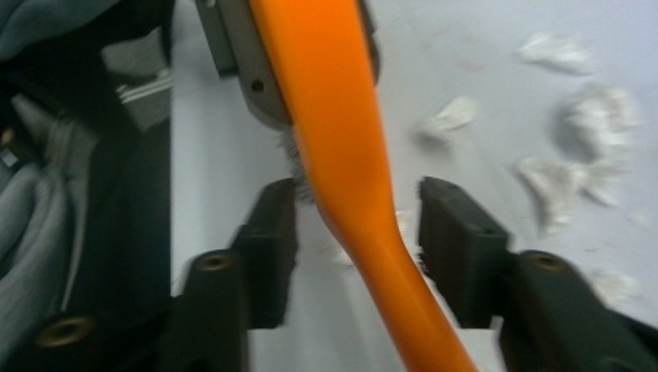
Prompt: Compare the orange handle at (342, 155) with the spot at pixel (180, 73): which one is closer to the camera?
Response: orange handle at (342, 155)

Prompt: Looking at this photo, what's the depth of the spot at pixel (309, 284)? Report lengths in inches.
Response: 7.3

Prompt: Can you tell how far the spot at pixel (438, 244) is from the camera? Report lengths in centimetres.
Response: 8.9

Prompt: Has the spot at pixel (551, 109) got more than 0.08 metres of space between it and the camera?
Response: yes

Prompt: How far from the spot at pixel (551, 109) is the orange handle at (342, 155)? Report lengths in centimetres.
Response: 17.7

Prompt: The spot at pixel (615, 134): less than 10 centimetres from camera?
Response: no

